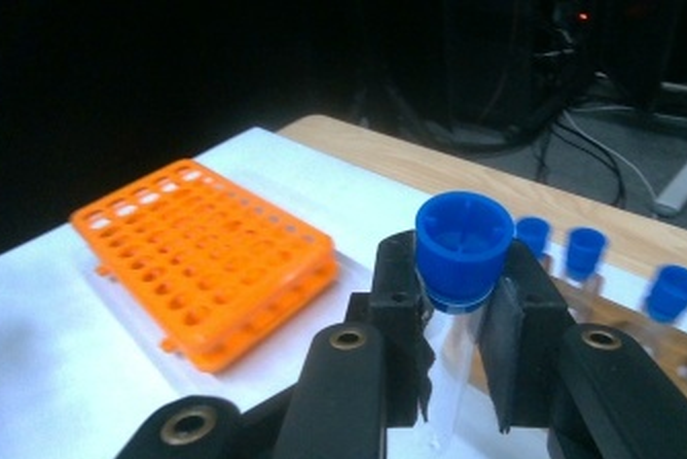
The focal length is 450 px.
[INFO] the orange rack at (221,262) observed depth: 0.33 m
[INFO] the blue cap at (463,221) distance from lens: 0.08 m
